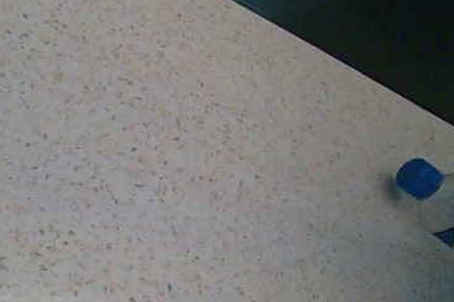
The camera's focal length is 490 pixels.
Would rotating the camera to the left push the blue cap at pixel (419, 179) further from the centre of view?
yes

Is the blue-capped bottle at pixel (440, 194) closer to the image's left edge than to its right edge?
no

